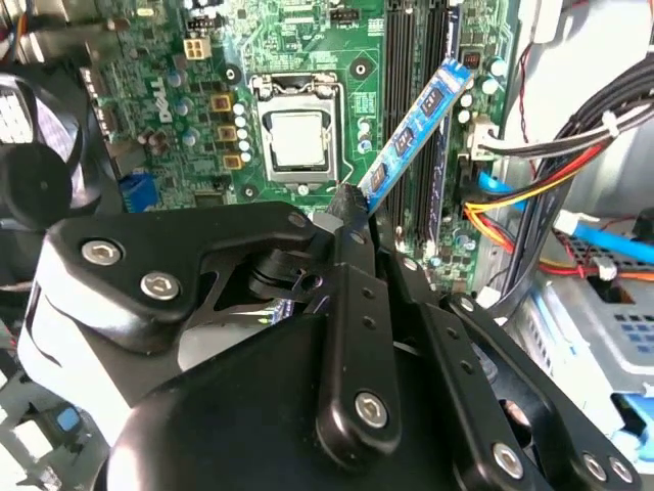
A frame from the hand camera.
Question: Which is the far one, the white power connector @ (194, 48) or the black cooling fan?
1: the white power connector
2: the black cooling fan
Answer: 1

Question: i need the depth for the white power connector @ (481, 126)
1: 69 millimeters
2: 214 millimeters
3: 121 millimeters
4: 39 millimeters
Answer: 2

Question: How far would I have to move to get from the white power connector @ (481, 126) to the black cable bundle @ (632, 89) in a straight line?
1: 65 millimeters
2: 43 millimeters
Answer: 1

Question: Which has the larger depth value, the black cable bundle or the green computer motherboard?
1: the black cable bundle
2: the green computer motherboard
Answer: 2

